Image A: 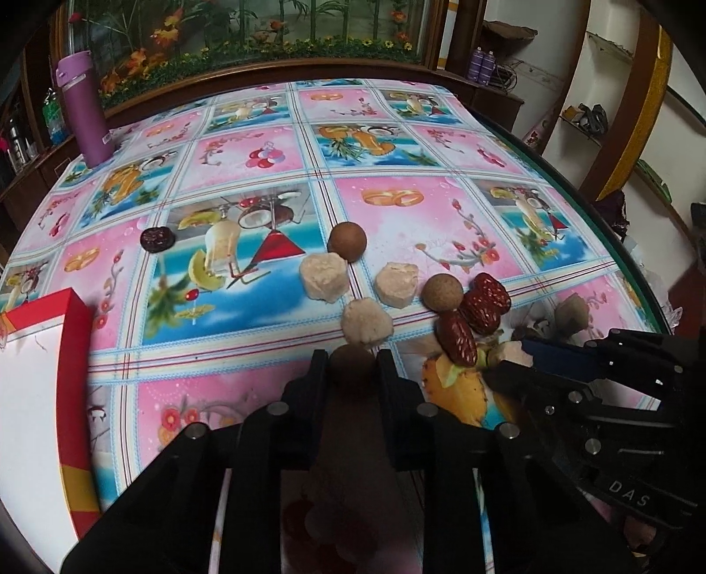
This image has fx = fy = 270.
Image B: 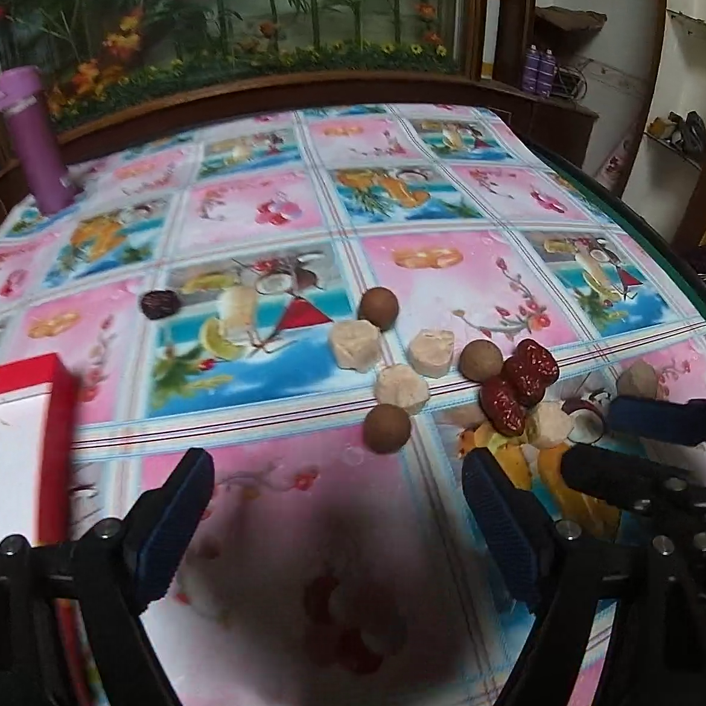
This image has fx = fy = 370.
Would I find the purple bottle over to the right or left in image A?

Right

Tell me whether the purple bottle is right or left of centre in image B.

Left

